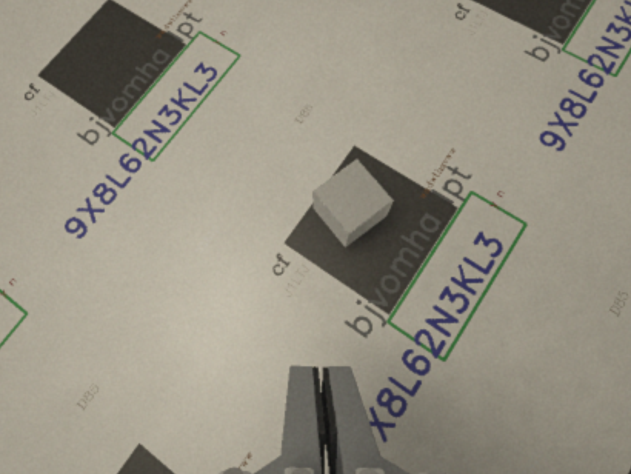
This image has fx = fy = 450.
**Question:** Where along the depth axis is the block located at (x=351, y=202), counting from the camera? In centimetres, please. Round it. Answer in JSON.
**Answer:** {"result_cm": 22}

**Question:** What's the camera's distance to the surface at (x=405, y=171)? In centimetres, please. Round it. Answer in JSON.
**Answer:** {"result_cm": 26}

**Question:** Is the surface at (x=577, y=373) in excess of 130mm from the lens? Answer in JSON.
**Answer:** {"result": true}

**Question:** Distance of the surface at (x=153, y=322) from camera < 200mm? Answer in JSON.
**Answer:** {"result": false}

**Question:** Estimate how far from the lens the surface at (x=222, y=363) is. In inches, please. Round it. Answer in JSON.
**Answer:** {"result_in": 9}

